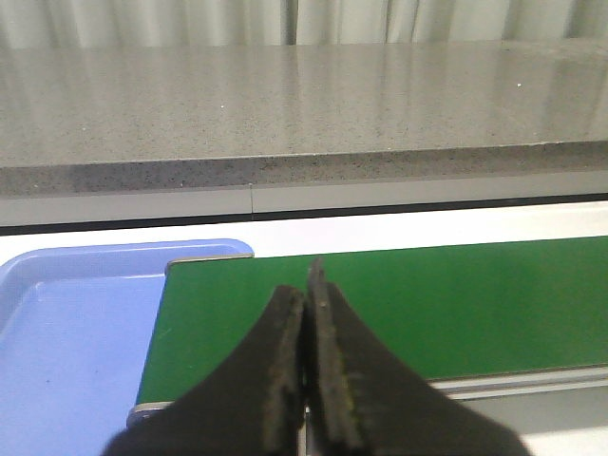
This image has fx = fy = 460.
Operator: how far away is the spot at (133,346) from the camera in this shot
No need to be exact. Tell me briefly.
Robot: 43 centimeters from the camera.
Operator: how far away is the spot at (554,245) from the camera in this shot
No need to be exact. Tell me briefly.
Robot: 44 centimeters from the camera.
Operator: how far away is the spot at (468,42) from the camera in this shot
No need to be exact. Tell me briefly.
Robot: 114 centimeters from the camera.
